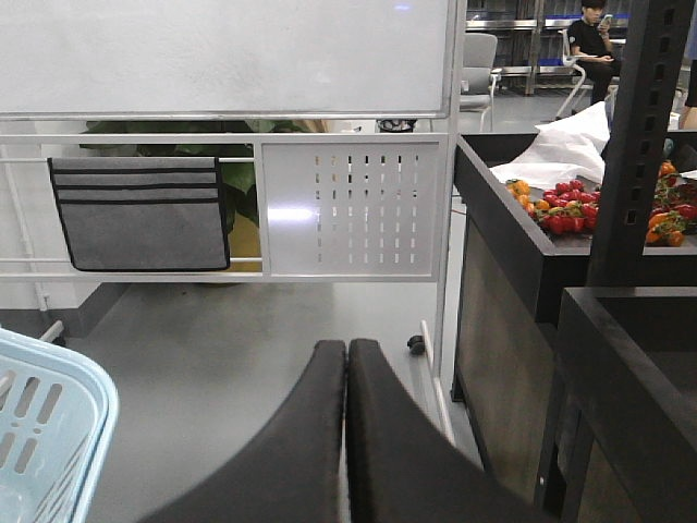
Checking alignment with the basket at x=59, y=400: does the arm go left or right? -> left
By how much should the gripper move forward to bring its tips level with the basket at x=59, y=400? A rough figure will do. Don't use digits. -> twenty-four centimetres
